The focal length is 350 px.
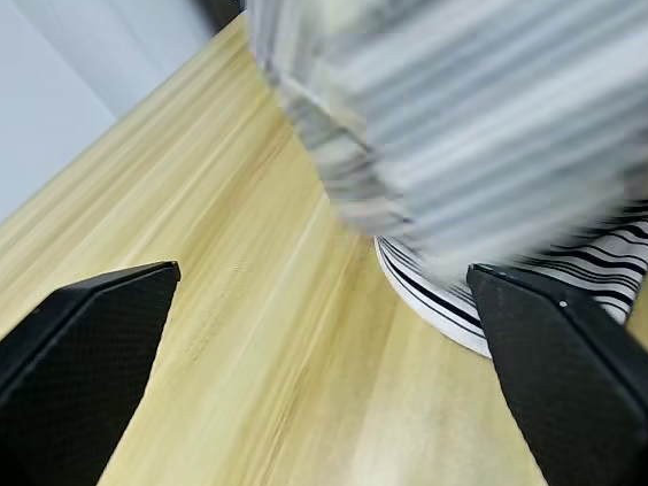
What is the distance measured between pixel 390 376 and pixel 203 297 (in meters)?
0.15

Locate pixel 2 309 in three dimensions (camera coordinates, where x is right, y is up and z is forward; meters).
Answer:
(-0.349, -0.073, 0.382)

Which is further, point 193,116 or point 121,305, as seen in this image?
point 193,116

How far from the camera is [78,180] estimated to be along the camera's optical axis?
0.62 m

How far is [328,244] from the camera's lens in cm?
23.5

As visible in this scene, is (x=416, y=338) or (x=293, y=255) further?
(x=293, y=255)

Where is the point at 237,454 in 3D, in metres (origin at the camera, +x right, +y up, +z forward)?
(-0.040, -0.099, 0.160)

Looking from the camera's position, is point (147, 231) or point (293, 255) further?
point (147, 231)

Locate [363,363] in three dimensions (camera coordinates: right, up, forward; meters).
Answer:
(0.019, -0.059, 0.168)

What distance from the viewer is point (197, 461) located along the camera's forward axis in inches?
6.51

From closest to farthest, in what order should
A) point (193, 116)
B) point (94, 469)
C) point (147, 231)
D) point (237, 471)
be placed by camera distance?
point (94, 469), point (237, 471), point (147, 231), point (193, 116)

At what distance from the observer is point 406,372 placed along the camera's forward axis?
15.6 cm

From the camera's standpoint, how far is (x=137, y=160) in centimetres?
56.0

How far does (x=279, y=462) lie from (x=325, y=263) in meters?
0.11

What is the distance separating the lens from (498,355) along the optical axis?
3.19 inches

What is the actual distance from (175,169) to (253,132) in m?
0.12

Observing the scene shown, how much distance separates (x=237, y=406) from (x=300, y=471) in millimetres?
50

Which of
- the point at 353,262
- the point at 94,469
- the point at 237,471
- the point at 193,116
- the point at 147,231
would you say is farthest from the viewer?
the point at 193,116

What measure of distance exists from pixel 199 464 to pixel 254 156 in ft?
0.98

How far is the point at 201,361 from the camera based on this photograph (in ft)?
0.69

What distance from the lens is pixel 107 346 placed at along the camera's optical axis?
0.226 feet

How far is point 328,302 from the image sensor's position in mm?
201

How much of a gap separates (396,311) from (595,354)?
0.421 ft
